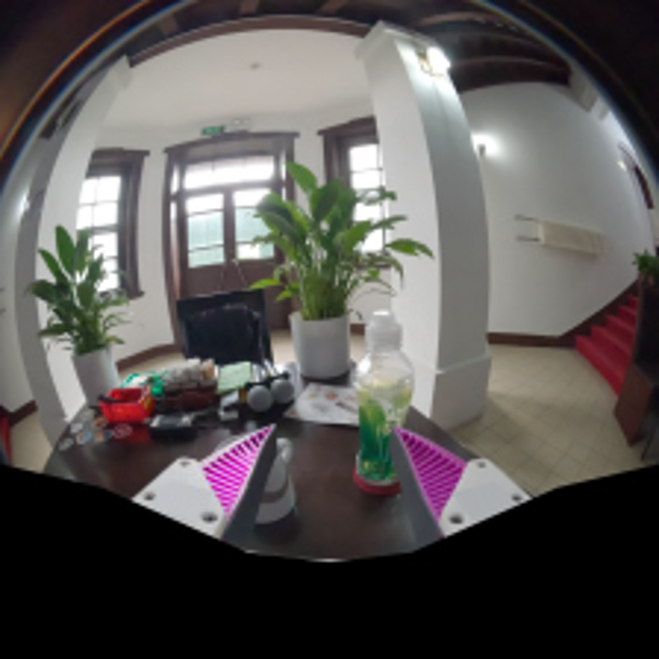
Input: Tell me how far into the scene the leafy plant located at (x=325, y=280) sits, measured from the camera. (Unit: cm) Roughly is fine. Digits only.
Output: 62
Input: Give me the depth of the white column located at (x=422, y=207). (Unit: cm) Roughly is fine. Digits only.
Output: 111
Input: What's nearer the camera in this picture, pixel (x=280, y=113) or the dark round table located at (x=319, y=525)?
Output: dark round table located at (x=319, y=525)
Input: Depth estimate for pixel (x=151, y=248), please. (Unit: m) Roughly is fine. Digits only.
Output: 2.73
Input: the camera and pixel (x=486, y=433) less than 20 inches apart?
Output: Nope
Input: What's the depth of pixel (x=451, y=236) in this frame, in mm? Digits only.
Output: 1079
